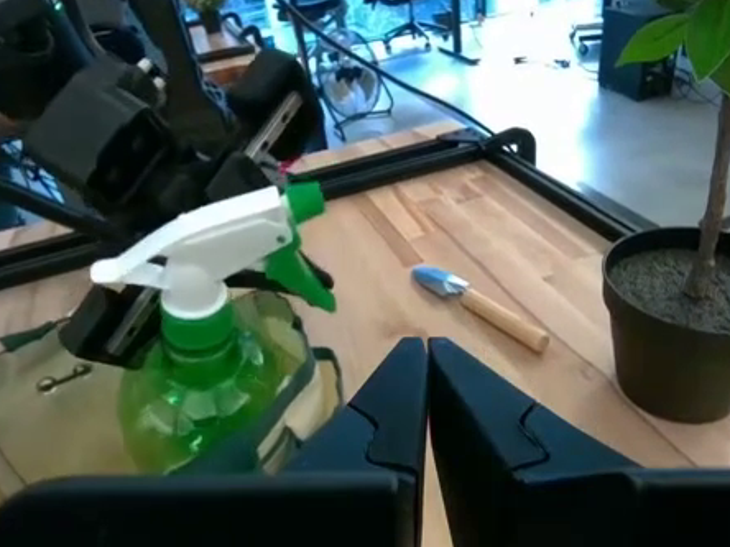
Tell me how far into the scene point (180,358) sits, measured from the camera. A rough figure will do. About 0.23m.
Tell me how far into the scene point (574,53) sits, measured from the camera. A rough figure will do. About 3.94m.
Tell me how far into the scene point (122,373) sits, measured from the camera. A rough figure will do. About 0.28m.
Tell me how far into the scene point (523,110) sits, measured from the camera. A rough figure will do. About 3.30m.
Tell me how far into the scene point (357,324) sits, measured from the camera. A rough figure will do. About 0.50m.
